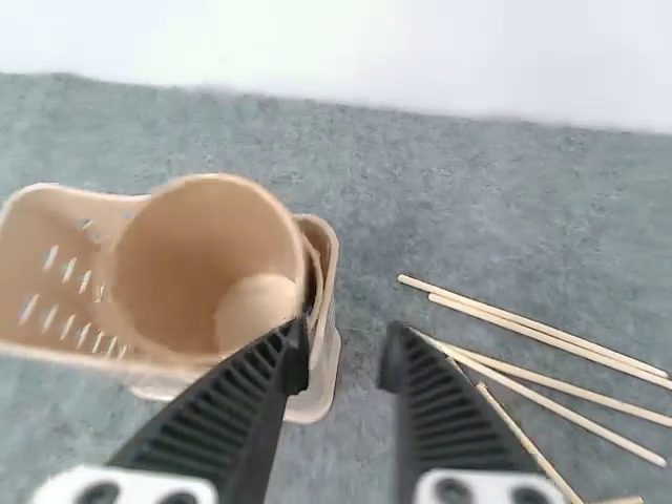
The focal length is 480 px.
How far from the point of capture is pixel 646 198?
385mm

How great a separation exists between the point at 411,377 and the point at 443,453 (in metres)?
0.022

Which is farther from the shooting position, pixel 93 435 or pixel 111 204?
pixel 93 435

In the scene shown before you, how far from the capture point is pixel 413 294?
36.2cm

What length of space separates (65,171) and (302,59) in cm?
23.2

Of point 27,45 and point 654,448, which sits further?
point 27,45

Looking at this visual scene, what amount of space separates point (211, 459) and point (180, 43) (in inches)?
15.63

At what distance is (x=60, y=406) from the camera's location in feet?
1.104

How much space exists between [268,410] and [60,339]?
182mm

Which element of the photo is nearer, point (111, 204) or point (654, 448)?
point (111, 204)

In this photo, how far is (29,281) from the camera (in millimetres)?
220

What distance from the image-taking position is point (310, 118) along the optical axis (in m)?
0.436

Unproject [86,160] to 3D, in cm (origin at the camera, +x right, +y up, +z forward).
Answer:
(-22.0, 7.8, 43.0)

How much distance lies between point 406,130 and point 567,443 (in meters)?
0.273

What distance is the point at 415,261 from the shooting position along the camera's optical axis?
373 millimetres

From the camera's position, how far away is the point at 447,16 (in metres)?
0.349

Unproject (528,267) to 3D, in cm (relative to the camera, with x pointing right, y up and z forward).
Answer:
(15.1, -1.5, 36.7)

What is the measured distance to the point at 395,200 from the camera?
0.397 m

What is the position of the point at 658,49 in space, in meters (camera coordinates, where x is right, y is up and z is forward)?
(0.235, 0.142, 0.341)

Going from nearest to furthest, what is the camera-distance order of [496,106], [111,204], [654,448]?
[111,204]
[654,448]
[496,106]

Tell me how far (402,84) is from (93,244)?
280 mm

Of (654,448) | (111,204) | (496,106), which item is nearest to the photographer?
(111,204)

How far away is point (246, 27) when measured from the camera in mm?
380
